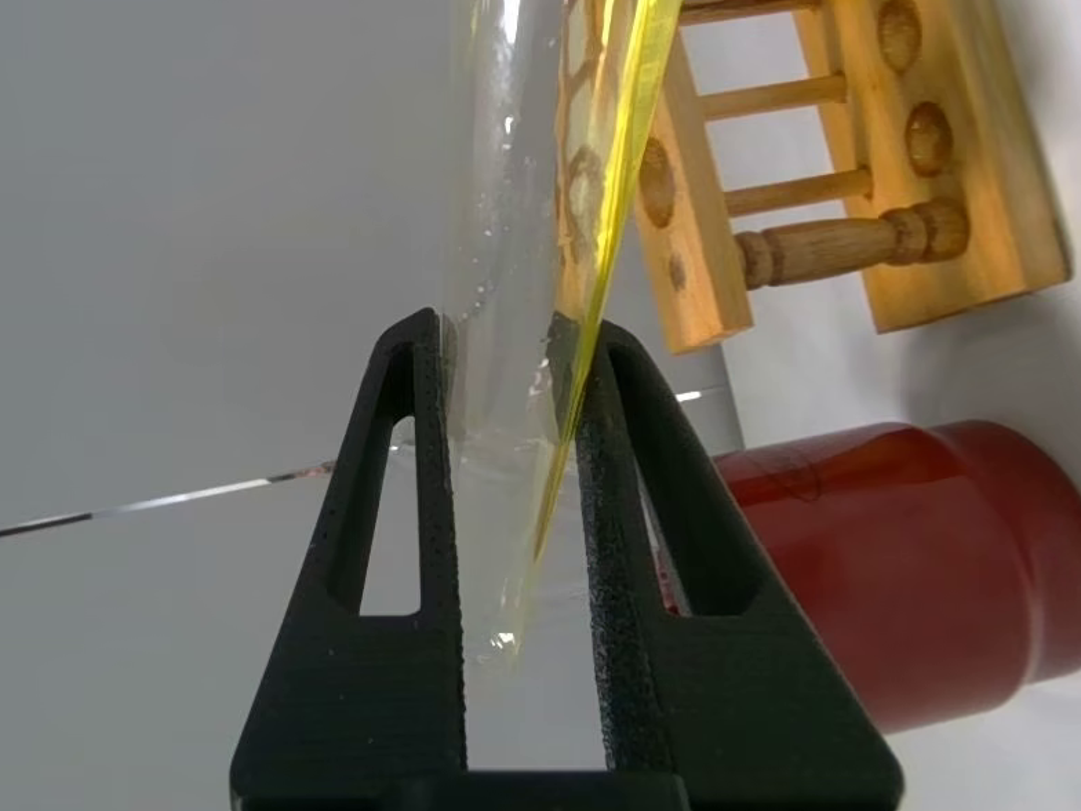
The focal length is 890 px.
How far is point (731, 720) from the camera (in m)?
0.07
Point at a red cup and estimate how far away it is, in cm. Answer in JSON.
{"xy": [924, 528], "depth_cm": 21.2}
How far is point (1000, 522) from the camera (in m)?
0.21
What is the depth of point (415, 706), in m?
0.07
